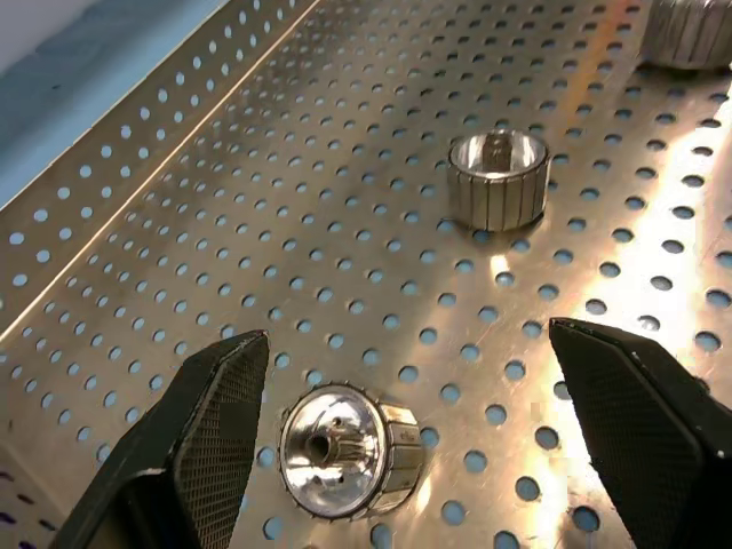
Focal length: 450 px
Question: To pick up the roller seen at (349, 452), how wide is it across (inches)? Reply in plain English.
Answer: Measured across, the roller seen at (349, 452) comes to 1.8 inches.

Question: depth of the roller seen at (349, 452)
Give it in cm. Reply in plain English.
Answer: The roller seen at (349, 452) appears at a camera distance of 12.3 centimetres.

